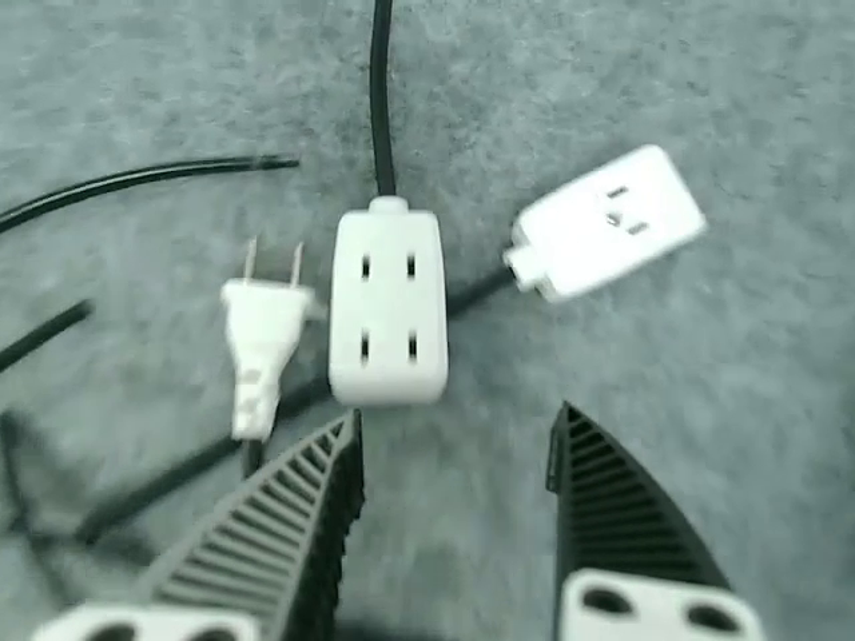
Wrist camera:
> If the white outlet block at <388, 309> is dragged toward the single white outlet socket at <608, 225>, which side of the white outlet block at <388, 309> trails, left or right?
left
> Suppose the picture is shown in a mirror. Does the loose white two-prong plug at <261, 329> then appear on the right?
yes
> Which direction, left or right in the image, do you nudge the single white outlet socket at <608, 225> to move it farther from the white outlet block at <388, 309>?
right
